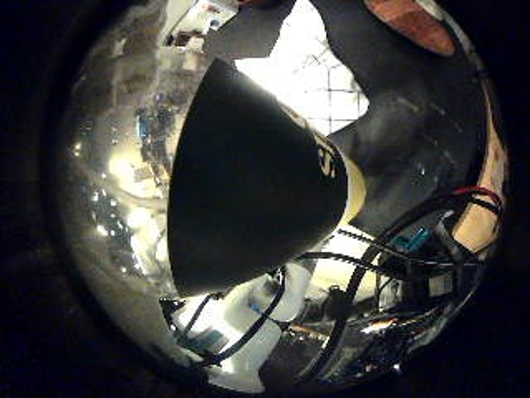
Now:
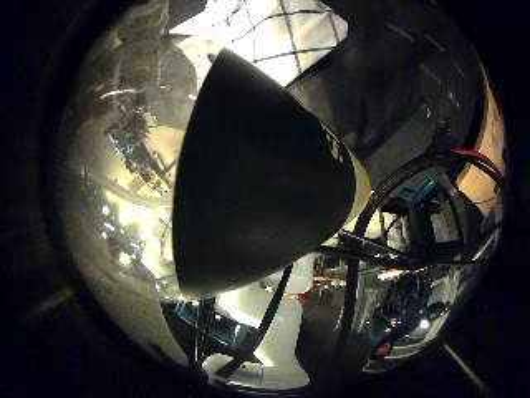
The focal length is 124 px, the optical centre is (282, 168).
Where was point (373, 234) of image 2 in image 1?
[366, 293]
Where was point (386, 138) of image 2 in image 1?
[388, 192]
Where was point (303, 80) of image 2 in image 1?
[331, 138]
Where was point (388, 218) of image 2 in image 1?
[384, 278]
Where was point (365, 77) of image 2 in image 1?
[376, 143]
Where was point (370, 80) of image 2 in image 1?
[380, 145]
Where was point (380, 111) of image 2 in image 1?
[384, 170]
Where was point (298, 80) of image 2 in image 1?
[327, 138]
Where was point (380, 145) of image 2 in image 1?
[382, 197]
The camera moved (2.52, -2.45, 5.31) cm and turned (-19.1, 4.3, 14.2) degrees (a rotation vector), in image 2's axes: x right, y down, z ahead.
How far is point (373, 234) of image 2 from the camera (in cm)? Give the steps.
Same point in image 1: (366, 293)
Lens distortion: too large to triangulate
Depth by eye ≈ 207.8 cm
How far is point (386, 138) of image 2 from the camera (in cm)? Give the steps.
Same point in image 1: (388, 192)
Lens distortion: too large to triangulate
Depth by eye ≈ 18.1 cm
